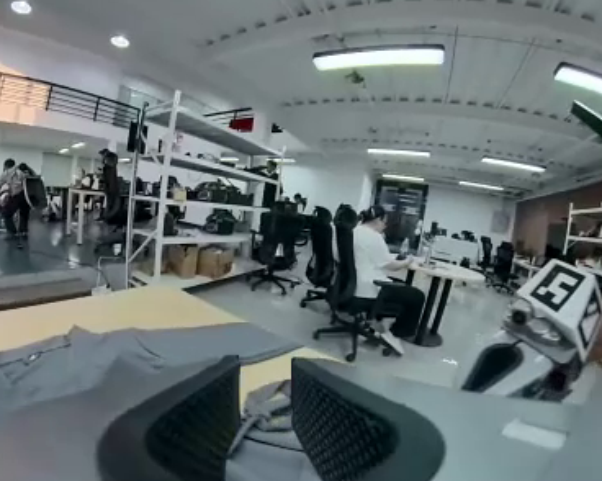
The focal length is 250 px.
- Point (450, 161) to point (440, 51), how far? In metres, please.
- About 3.694 metres
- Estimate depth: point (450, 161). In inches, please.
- About 186.2 inches
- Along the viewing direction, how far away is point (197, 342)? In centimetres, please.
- About 49.5 centimetres
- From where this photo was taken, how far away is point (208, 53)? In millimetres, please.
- About 2310 millimetres
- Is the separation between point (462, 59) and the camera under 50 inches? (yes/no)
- No
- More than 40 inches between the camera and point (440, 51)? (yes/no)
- Yes
